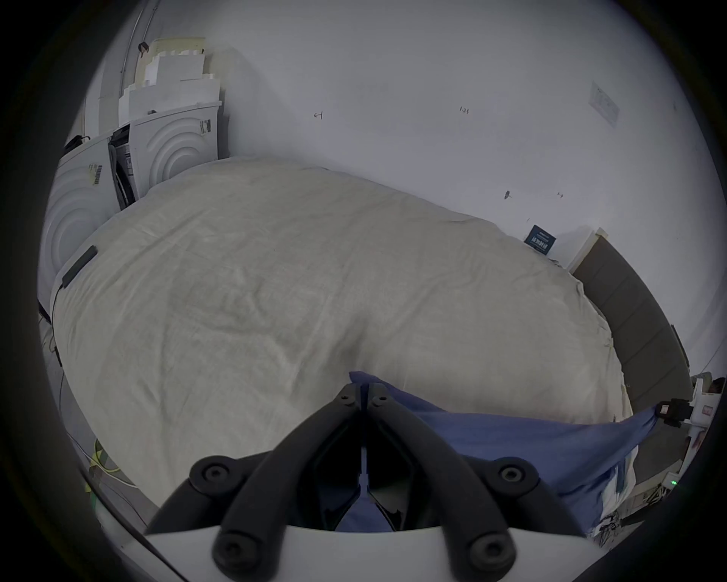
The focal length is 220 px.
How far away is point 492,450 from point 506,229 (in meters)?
1.065

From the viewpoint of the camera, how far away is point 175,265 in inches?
12.69

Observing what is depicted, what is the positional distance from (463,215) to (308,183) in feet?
2.190

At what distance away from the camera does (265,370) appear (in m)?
0.251

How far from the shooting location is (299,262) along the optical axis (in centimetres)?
40.1

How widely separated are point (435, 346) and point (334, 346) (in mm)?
166

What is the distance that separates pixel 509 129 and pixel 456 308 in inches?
34.83

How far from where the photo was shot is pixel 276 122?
84.5cm

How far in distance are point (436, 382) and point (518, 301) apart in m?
0.382

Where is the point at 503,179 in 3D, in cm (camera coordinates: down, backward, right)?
(-52.4, -77.0, 64.8)

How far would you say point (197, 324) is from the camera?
10.40 inches

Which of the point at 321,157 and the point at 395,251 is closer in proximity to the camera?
the point at 395,251

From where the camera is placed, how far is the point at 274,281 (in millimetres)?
357

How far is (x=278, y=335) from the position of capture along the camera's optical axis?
29.0 centimetres

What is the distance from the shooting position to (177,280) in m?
0.301

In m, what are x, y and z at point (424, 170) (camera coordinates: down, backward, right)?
(-0.561, -0.866, 0.279)

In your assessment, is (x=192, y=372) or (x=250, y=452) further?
(x=192, y=372)

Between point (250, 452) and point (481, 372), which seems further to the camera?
point (481, 372)

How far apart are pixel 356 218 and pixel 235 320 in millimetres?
414

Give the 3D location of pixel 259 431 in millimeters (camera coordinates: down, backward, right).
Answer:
(164, -197, -122)

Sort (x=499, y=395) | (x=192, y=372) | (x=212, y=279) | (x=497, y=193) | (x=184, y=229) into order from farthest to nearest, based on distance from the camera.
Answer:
(x=497, y=193) → (x=184, y=229) → (x=212, y=279) → (x=499, y=395) → (x=192, y=372)

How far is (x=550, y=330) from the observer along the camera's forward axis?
0.436 metres

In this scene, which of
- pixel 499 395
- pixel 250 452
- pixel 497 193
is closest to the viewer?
pixel 250 452
